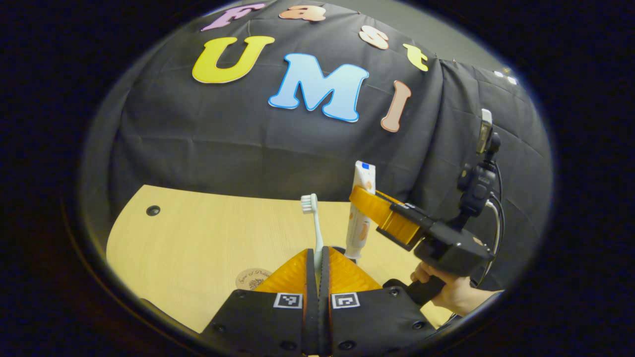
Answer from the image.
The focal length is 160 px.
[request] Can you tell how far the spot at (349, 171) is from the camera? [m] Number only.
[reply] 0.815
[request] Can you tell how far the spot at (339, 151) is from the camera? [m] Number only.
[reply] 0.751
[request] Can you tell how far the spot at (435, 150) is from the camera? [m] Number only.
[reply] 0.791
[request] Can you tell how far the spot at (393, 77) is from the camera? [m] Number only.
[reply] 0.620
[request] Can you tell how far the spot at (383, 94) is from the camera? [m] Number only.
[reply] 0.659
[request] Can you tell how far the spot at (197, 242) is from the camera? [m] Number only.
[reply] 0.313
